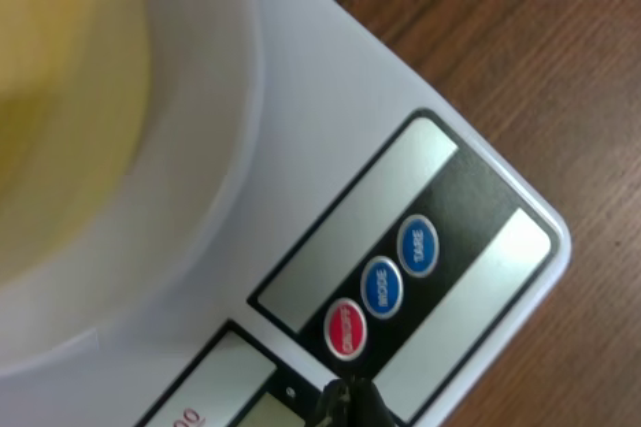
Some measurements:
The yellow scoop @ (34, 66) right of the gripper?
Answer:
No.
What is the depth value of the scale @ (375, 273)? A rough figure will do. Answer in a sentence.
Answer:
Its depth is about 12cm.
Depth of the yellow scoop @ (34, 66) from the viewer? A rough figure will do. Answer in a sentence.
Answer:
The depth is 9cm.
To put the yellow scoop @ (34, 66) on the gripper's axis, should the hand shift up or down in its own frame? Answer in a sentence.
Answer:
Move the gripper up.
